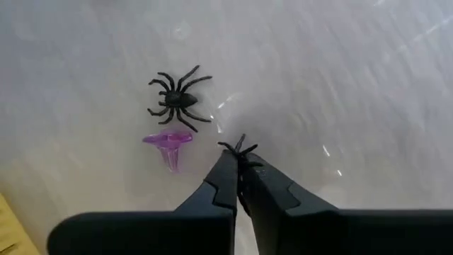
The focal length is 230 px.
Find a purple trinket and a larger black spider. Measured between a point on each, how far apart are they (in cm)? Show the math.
Purple trinket: pixel (168, 142), depth ≈ 11.1 cm
Larger black spider: pixel (177, 99), depth ≈ 10.7 cm
Difference across the image ≈ 2.1 cm
Depth difference = 11.1 - 10.7 = 0.4 cm
Straight-line distance = sqrt(difference across the image^2 + depth difference^2) = sqrt(2.1^2 + 0.4^2) = 2.1 cm
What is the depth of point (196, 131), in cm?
10.8
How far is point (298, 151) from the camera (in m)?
0.10
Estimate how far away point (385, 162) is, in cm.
9.7
